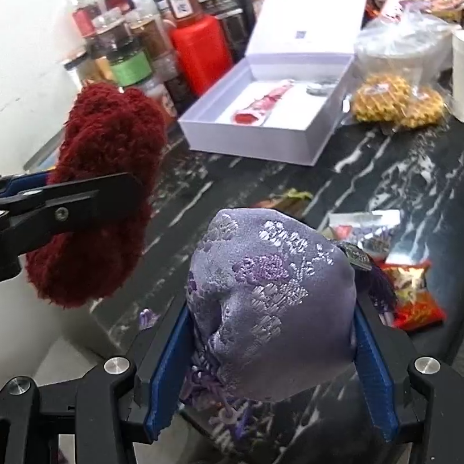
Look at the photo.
Q1. how wide the lilac drawstring pouch near 271,291 is in m? A rough figure will do.
A1. 0.05 metres.

Q2. Estimate how far the box near 309,24 lies from the lilac drawstring pouch near 271,291 in the physical scene. Use m. A rough figure will do.
A2. 0.62 metres.

